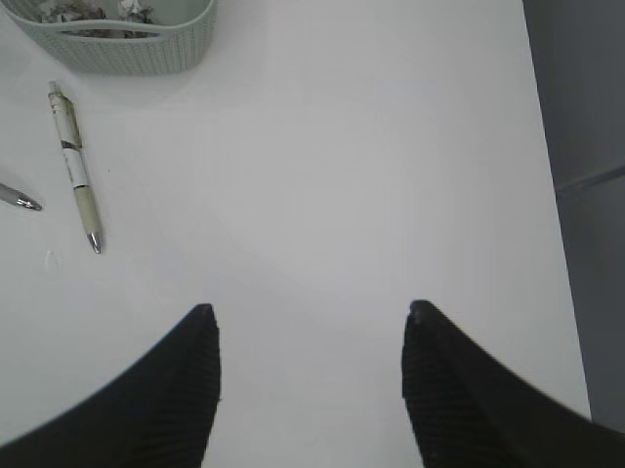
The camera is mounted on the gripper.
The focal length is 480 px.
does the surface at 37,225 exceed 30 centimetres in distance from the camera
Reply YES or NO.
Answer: YES
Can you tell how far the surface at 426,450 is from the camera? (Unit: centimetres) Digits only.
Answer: 10.4
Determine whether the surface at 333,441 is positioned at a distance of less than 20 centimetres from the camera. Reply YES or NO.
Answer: NO
